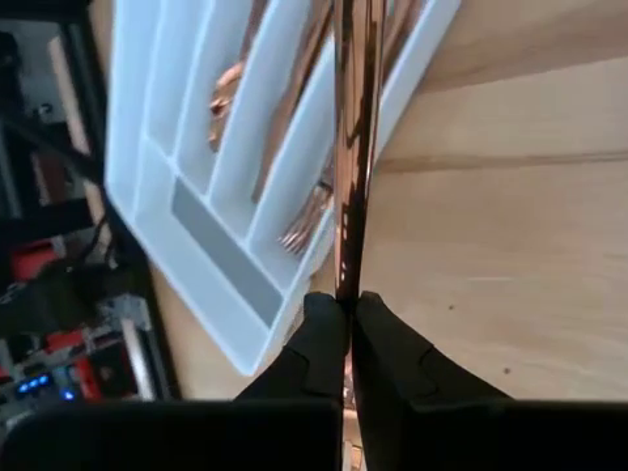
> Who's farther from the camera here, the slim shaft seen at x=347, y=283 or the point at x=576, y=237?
the point at x=576, y=237
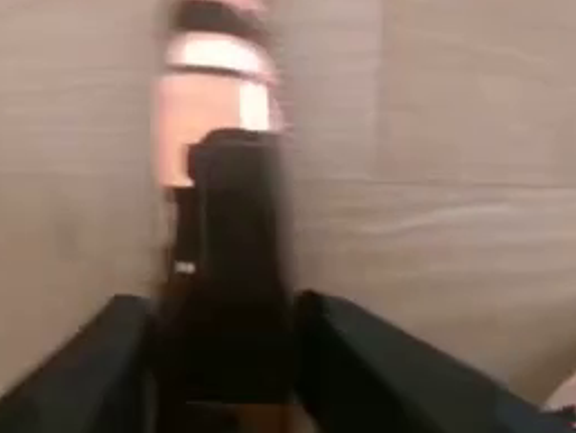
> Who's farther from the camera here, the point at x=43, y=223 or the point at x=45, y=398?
the point at x=43, y=223
